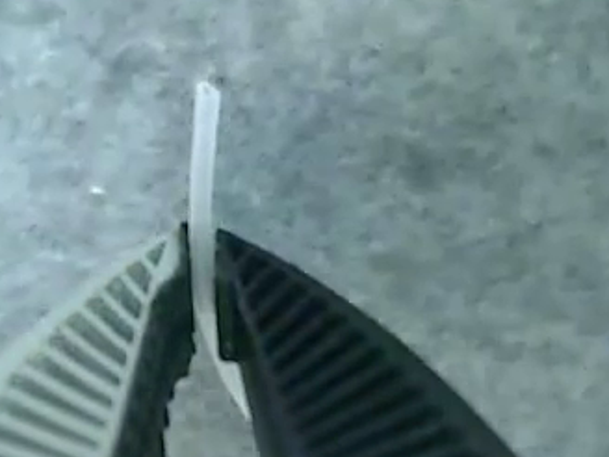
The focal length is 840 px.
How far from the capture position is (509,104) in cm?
12.9

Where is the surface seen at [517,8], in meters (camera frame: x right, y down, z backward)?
(0.032, -0.033, -0.124)

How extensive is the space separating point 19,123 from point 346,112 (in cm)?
4.9

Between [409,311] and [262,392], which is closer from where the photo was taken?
[262,392]

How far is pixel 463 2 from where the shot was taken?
0.123m

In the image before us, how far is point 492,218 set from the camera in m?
0.136

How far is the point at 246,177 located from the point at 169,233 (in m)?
0.015

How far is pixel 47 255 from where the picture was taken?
131mm

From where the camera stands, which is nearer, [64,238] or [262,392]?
[262,392]

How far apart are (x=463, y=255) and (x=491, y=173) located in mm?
14

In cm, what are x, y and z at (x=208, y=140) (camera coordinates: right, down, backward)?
(-1.5, -1.3, -12.7)

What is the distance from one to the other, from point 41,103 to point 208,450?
0.215 feet

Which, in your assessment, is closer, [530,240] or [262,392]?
[262,392]

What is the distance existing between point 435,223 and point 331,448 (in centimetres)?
5.4

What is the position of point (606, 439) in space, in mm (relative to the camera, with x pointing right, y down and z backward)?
(53, 37, -153)

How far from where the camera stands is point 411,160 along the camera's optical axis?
131 millimetres

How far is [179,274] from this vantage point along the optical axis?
0.397 feet

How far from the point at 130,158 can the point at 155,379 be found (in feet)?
0.122

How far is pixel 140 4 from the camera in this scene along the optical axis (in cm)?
11.8

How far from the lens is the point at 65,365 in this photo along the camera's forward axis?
3.96 inches

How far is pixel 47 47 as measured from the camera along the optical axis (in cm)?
11.9
